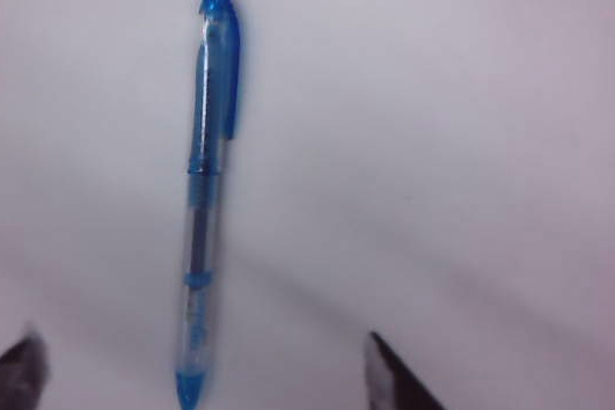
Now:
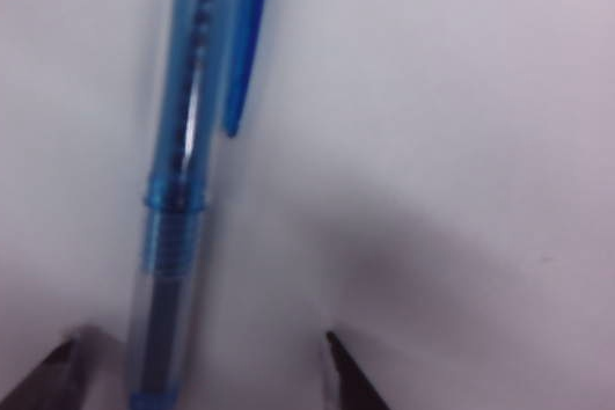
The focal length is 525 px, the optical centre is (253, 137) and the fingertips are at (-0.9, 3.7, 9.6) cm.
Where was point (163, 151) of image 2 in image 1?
[194, 145]
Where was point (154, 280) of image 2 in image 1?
[193, 211]
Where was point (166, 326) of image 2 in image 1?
[200, 239]
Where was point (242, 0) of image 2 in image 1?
[229, 75]
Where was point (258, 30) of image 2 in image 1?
[237, 88]
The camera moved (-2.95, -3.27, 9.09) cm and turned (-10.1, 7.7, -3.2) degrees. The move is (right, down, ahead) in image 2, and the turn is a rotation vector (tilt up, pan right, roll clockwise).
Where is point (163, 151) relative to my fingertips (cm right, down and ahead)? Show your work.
In image 1: (194, 145)
Lens distortion: small
Corrected for the turn = (194, 145) rotated by (10.1, -7.7, 3.2) degrees = (122, 45)
Parallax in y = 45 − 151 = -106 px
Pixels from centre = 45 − 137 = -92 px
Depth = (focal length × move down − pixels from centre × move ahead) ÷ parallax = (525 × (-3.27) − (-92) × 9.09) ÷ (-106) = (-1716.75 − (-836.28)) ÷ (-106) = -880.47 ÷ (-106) = 8.3 cm
Right of the camera = (x − centre x) × depth ÷ focal length = (163 − 253) × 8.3 ÷ 525 = -1.4 cm
Down from the camera = (y − centre y) × depth ÷ focal length = (151 − 137) × 8.3 ÷ 525 = 0.2 cm
From the fingertips = (right, down, depth) − fingertips = (-1.4, 0.2, 8.3) − (-0.9, 3.7, 9.6) = (-0.5, -3.5, -1.3) cm
If I closed now, would that point be between the fingertips? no
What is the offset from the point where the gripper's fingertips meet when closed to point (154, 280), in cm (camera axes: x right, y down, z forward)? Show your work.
In image 1: (193, 211)
Lens distortion: small
Corrected for the turn = (193, 211) rotated by (10.1, -7.7, 3.2) degrees = (119, 113)
Parallax in y = 113 − 280 = -167 px
Pixels from centre = 113 − 137 = -24 px
Depth = (focal length × move down − pixels from centre × move ahead) ÷ parallax = (525 × (-3.27) − (-24) × 9.09) ÷ (-167) = (-1716.75 − (-218.16)) ÷ (-167) = -1498.59 ÷ (-167) = 9.0 cm
Right of the camera = (x − centre x) × depth ÷ focal length = (154 − 253) × 9.0 ÷ 525 = -1.7 cm
Down from the camera = (y − centre y) × depth ÷ focal length = (280 − 137) × 9.0 ÷ 525 = 2.5 cm
From the fingertips = (right, down, depth) − fingertips = (-1.7, 2.5, 9.0) − (-0.9, 3.7, 9.6) = (-0.8, -1.2, -0.6) cm
If I closed now, would that point be between the fingertips? maybe
